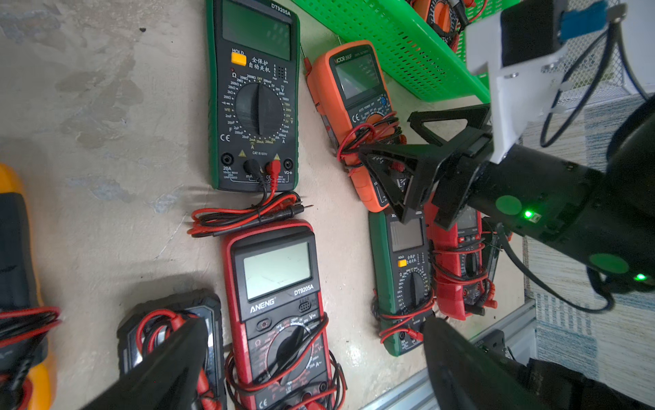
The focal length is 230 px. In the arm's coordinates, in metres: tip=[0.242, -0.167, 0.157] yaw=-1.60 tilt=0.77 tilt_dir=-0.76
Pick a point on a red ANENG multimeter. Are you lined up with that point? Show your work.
Red ANENG multimeter: pixel (278, 318)
Spot straight below the gripper: (245, 275)
Error right in the picture ≈ 0.029 m
Error up in the picture ≈ -0.038 m
Picture right, in the arm's axes = (cos(yaw), sin(yaw)) = (cos(-1.60), sin(-1.60)) = (-0.029, -1.000)
Picture up, in the arm's axes = (-sin(yaw), cos(yaw)) = (1.000, -0.029)
Move = error right · picture right + error up · picture up = 0.029 · (-0.029, -1.000) + (-0.038) · (1.000, -0.029) = (-0.039, -0.028) m
New position = tip + move = (0.242, -0.167) + (-0.039, -0.028) = (0.203, -0.195) m
Length of the move = √((-0.039)² + (-0.028)²) = 0.048 m
Lined up (within 0.02 m)? 0.048 ≥ 0.02, so no
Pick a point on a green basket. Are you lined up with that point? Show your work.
Green basket: pixel (419, 60)
Spot straight below the gripper: (245, 275)
Error right in the picture ≈ 0.191 m
Error up in the picture ≈ 0.216 m
Picture right, in the arm's axes = (cos(yaw), sin(yaw)) = (cos(-1.60), sin(-1.60)) = (-0.029, -1.000)
Picture up, in the arm's axes = (-sin(yaw), cos(yaw)) = (1.000, -0.029)
Move = error right · picture right + error up · picture up = 0.191 · (-0.029, -1.000) + 0.216 · (1.000, -0.029) = (0.210, -0.197) m
New position = tip + move = (0.242, -0.167) + (0.210, -0.197) = (0.452, -0.364) m
Length of the move = √(0.210² + (-0.197)²) = 0.288 m
Lined up (within 0.02 m)? 0.288 ≥ 0.02, so no
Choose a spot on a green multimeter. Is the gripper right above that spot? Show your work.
Green multimeter: pixel (253, 29)
Spot straight below the gripper: (245, 275)
Error right in the picture ≈ 0.004 m
Error up in the picture ≈ 0.198 m
Picture right, in the arm's axes = (cos(yaw), sin(yaw)) = (cos(-1.60), sin(-1.60)) = (-0.029, -1.000)
Picture up, in the arm's axes = (-sin(yaw), cos(yaw)) = (1.000, -0.029)
Move = error right · picture right + error up · picture up = 0.004 · (-0.029, -1.000) + 0.198 · (1.000, -0.029) = (0.198, -0.010) m
New position = tip + move = (0.242, -0.167) + (0.198, -0.010) = (0.440, -0.177) m
Length of the move = √(0.198² + (-0.010)²) = 0.198 m
Lined up (within 0.02 m)? 0.198 ≥ 0.02, so no
